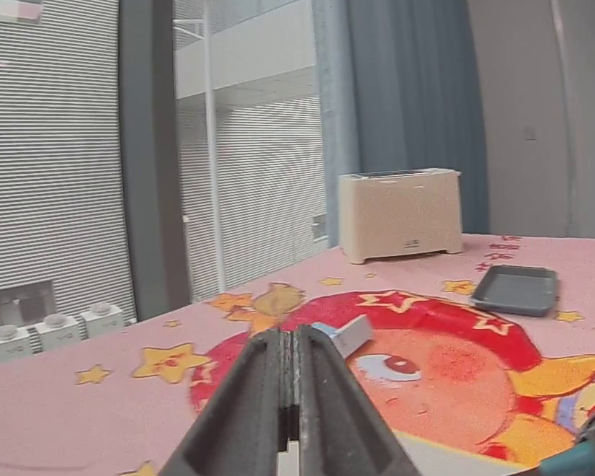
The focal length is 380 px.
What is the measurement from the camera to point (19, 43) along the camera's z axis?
60.5 centimetres

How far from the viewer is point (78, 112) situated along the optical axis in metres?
0.747

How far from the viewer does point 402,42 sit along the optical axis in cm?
141.5

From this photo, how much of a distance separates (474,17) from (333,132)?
2.063 m

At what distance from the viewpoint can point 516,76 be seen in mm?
2239

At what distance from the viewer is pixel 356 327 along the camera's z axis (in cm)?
42.4

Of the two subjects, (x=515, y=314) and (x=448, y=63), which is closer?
(x=515, y=314)

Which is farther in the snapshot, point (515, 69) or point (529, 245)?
point (515, 69)

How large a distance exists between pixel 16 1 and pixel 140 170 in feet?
1.569

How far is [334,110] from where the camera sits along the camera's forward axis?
3.662 feet

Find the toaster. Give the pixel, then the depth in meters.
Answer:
(402, 213), 0.704 meters

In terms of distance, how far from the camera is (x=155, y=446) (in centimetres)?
27.7

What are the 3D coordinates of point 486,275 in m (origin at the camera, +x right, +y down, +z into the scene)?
(0.290, 0.067, 0.564)

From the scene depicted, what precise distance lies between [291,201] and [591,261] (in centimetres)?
90.5

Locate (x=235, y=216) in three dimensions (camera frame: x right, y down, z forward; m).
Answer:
(-0.179, -0.061, 1.104)

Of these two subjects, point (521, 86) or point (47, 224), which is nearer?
point (47, 224)

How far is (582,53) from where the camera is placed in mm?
1926

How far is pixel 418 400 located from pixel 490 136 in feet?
8.623
